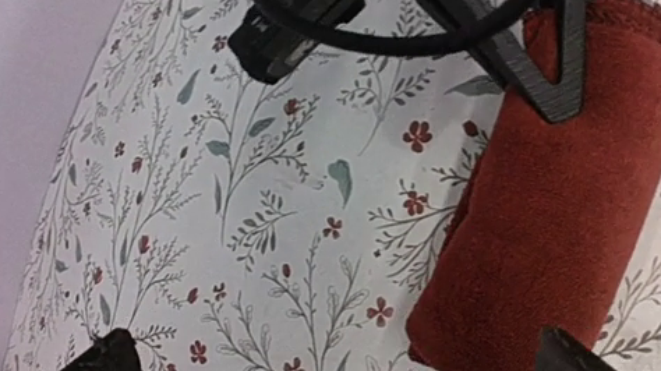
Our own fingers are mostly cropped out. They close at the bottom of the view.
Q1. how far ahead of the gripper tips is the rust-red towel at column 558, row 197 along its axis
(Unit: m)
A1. 0.066 m

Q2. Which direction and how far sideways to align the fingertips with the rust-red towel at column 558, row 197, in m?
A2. 0.078 m right

